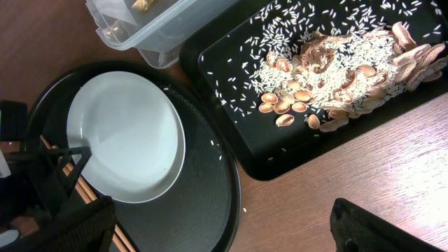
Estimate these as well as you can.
tool tip to the round tray at [184, 222], distance please
Give it in inches.
10.7
does the black rectangular tray at [259, 141] fall within 11 in of gripper tips
yes
Where does the plate at [123, 120] sit laterally compared with the fingertips, in inches?
left by 5.7
